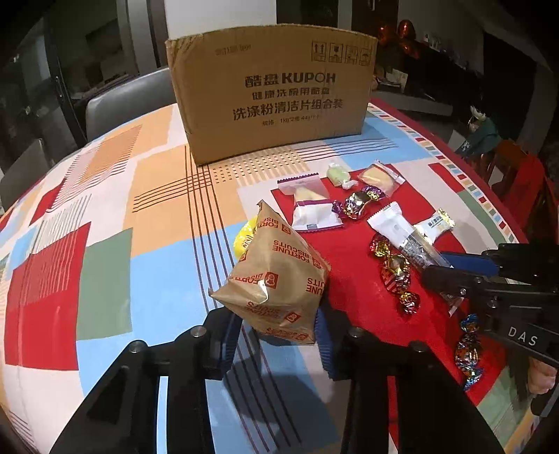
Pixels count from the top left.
Q: If I'm looking through this camera, how far away is pixel (367, 312)? [meters] Number only.
A: 0.131
Q: How far is pixel (319, 227) to pixel (287, 186)? [meters] Number only.
A: 0.049
Q: Could you estimate how much farther pixel (261, 159) is from the camera than pixel (334, 213)? [meters] Number only.
A: 0.058
